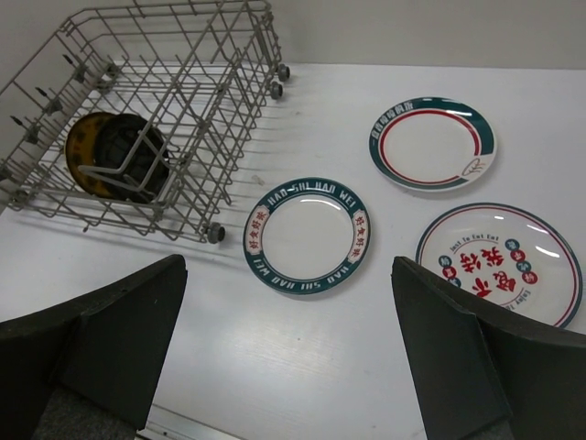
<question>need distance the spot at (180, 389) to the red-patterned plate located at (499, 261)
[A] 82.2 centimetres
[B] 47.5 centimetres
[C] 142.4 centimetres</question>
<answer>B</answer>
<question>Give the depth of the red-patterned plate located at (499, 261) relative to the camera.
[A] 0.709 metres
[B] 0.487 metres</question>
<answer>B</answer>
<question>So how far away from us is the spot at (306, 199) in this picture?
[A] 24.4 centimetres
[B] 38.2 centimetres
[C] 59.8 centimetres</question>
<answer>C</answer>
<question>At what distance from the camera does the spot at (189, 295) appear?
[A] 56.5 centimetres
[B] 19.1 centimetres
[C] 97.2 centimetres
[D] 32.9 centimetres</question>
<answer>A</answer>
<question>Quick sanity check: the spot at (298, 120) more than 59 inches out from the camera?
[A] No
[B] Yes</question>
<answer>A</answer>
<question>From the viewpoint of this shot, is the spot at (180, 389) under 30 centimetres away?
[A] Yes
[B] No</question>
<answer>B</answer>
